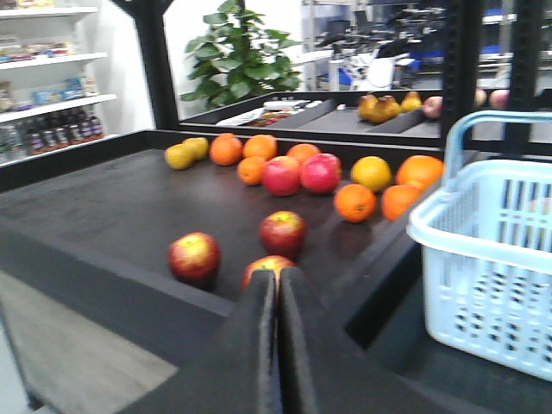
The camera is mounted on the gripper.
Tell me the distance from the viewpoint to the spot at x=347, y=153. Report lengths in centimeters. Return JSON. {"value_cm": 112.7}
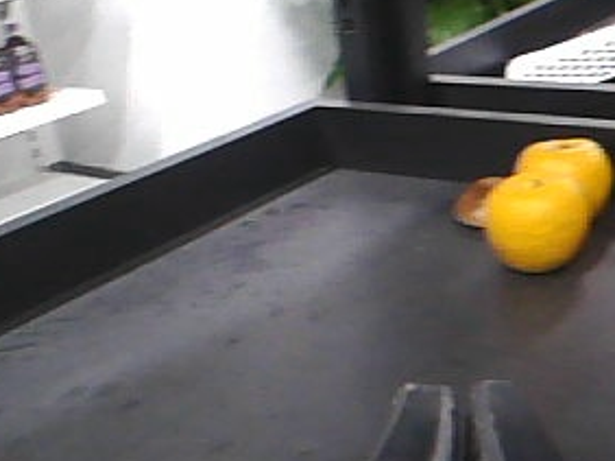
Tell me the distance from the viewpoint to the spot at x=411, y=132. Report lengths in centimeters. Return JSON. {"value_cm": 101.3}
